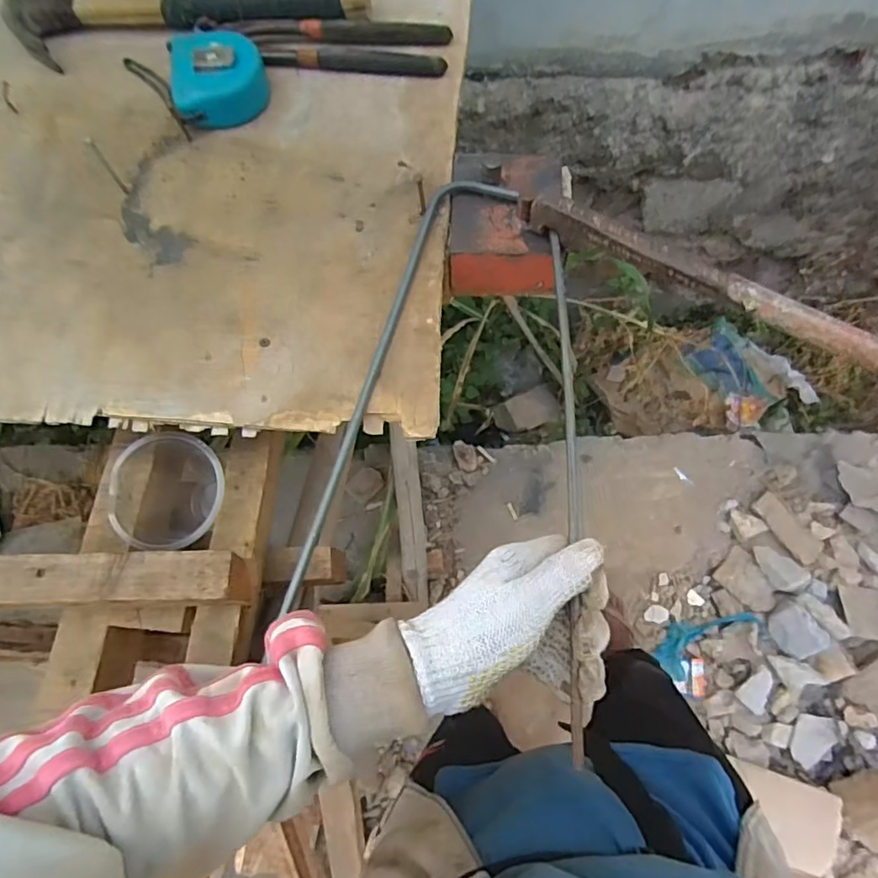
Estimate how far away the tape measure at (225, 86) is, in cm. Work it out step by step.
Edges: (169, 82), (270, 82)
Actual size: about 8.6 cm
Apparent size = 270 - 169 = 101 px
Focal length: about 560 px
Depth = focal length * actual size / apparent size = 560 * 8.6 / 101 = 47.7 cm
